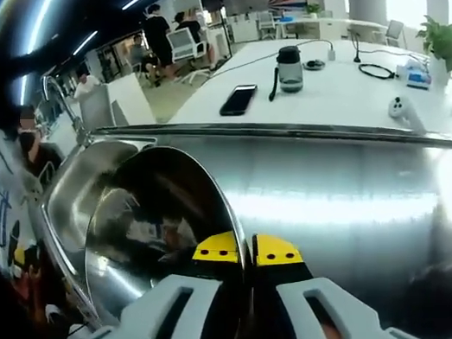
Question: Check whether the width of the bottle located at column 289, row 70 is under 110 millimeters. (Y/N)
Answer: Y.

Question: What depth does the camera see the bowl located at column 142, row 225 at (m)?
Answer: Roughly 0.164 meters.

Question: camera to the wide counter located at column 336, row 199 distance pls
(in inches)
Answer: 8.1 inches or so.

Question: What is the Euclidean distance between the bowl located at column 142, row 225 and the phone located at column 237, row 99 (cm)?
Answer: Somewhere around 43.2 centimeters.

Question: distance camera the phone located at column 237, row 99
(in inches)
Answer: I'd say 20.7 inches.

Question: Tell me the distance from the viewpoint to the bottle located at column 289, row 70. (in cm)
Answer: 48.3 centimeters, roughly.

